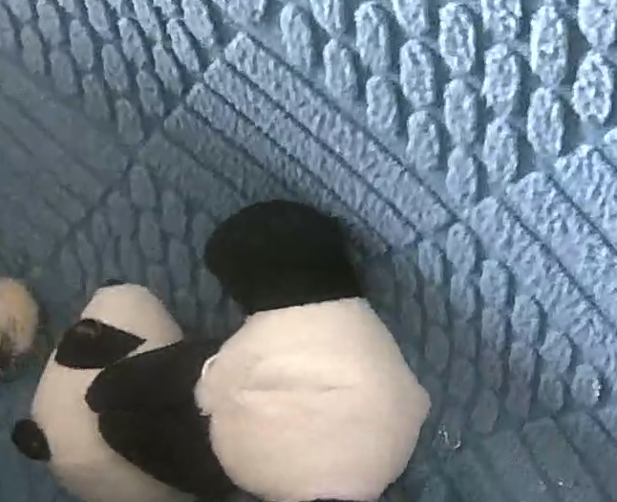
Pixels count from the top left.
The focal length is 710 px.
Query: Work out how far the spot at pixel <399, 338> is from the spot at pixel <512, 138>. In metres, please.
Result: 0.052 m
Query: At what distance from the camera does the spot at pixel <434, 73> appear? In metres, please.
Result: 0.100 m
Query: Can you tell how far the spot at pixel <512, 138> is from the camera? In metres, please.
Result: 0.099 m
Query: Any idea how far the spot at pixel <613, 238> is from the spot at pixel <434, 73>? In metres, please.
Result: 0.036 m
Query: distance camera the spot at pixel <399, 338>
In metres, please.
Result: 0.137 m
